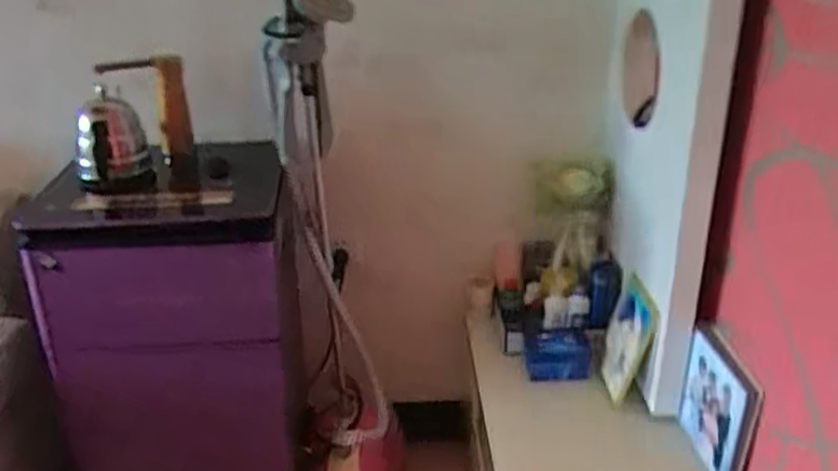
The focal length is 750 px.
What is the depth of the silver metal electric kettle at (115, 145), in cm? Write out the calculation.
Opposite edges: (103, 84), (103, 193)
Physical size ≈ 19.9 cm
Size in the image = 193 - 84 = 109 px
Depth = focal length × physical size / size in the image = 750 × 19.9 / 109 = 136.9 cm
